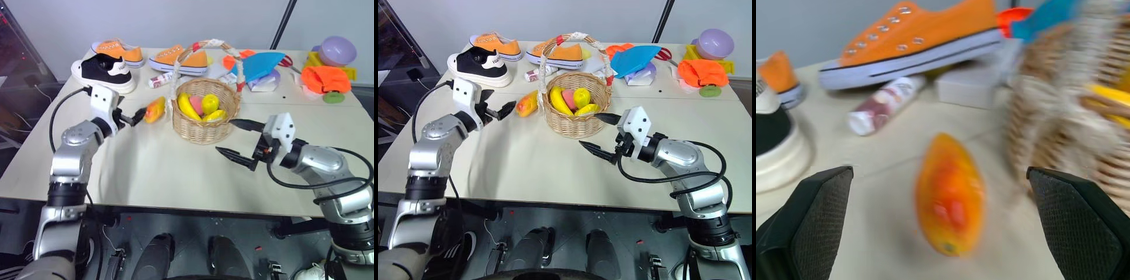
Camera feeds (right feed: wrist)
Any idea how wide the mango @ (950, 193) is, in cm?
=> About 5.3 centimeters
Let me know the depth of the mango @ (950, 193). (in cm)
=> About 17.8 centimeters
